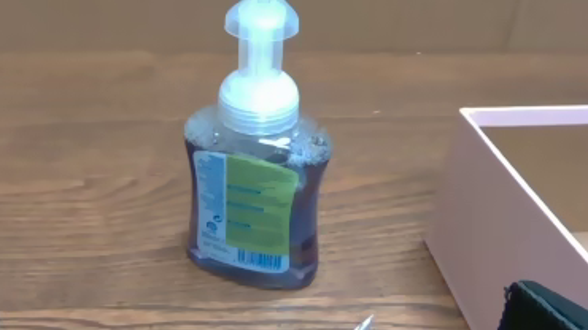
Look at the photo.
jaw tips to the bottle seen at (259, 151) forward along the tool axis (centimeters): 15.6
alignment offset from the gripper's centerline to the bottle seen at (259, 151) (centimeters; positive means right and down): (0.4, 5.9)
